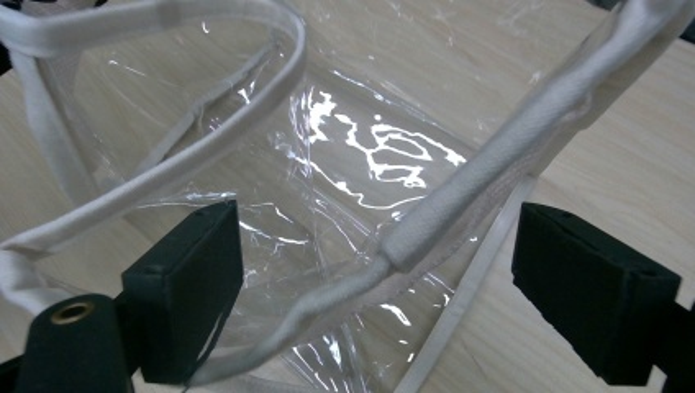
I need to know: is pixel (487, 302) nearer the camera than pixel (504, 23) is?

Yes.

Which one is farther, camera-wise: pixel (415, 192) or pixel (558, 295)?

Pixel (415, 192).

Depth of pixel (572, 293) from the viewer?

7.6 centimeters.

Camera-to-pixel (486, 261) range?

22.6 centimeters.

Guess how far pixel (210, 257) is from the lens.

7.7 centimeters.

